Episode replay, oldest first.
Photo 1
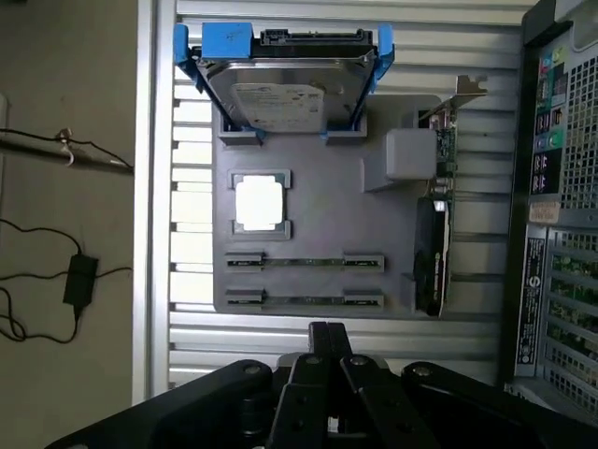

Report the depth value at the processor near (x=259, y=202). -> Approx. 33.2 centimeters
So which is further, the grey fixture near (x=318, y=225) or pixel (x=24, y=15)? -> Pixel (x=24, y=15)
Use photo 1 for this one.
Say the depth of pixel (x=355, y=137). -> Approx. 31.3 centimeters
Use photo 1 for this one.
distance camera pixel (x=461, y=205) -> Approx. 35.4 centimeters
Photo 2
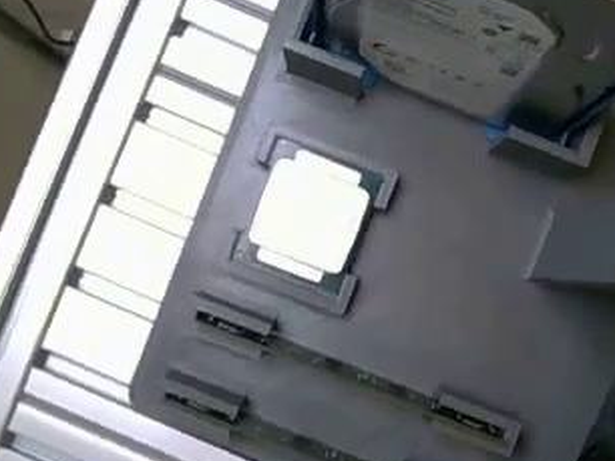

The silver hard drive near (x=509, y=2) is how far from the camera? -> Approx. 22.1 centimeters
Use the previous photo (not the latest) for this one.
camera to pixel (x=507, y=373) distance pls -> Approx. 34.0 centimeters
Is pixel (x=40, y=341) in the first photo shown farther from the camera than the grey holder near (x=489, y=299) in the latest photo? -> Yep
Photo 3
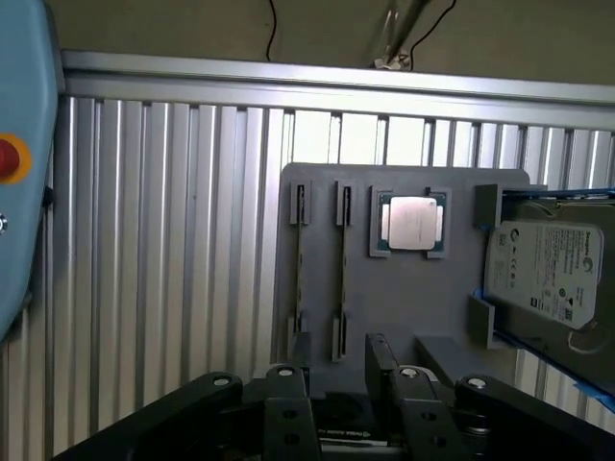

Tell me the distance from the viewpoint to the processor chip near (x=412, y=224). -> Approx. 30.1 centimeters
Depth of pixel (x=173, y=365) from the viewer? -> Approx. 33.1 centimeters
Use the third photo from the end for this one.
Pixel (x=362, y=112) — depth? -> Approx. 30.2 centimeters
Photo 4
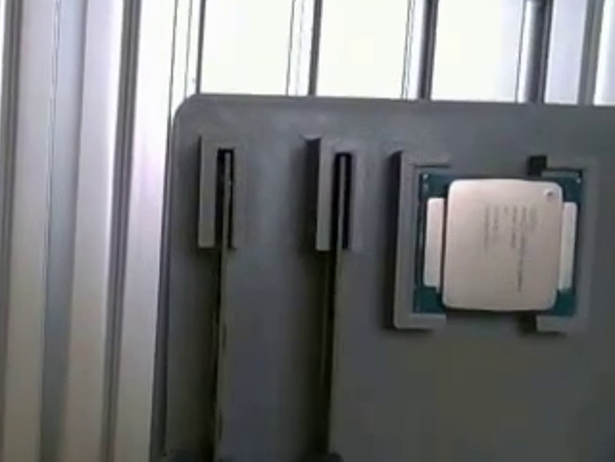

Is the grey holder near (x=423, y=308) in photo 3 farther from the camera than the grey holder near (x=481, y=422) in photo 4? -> Yep
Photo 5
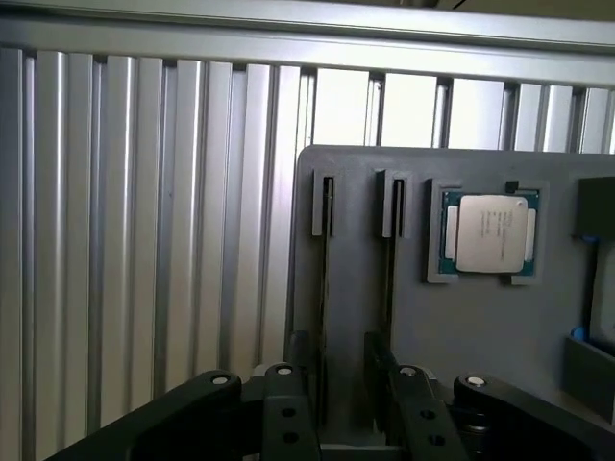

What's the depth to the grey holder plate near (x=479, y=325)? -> Approx. 22.0 centimeters
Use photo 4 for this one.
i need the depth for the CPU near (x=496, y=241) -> Approx. 25.2 centimeters
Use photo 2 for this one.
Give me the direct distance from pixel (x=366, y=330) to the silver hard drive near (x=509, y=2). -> Approx. 15.9 centimeters
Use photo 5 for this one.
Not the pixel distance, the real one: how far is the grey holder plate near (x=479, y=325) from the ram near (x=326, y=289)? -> Approx. 9.3 centimeters
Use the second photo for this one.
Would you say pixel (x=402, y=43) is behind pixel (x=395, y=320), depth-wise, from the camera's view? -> Nope
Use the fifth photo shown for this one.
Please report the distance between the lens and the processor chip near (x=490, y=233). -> Approx. 20.2 centimeters
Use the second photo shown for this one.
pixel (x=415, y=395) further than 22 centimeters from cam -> Yep
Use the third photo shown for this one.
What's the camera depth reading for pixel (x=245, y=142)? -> Approx. 32.2 centimeters
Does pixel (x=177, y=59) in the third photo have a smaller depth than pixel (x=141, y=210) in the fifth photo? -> Nope
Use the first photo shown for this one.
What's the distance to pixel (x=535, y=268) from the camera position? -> Approx. 33.1 centimeters
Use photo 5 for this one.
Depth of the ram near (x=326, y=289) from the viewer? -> Approx. 21.3 centimeters
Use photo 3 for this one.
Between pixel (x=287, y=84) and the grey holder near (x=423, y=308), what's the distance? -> Approx. 22.2 centimeters
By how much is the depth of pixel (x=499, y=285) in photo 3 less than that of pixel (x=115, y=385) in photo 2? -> 6.4 centimeters
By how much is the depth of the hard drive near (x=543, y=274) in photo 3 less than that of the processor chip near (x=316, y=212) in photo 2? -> 8.7 centimeters
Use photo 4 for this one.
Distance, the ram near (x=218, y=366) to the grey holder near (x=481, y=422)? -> Approx. 9.3 centimeters
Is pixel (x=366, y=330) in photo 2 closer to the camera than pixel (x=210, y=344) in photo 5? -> Nope
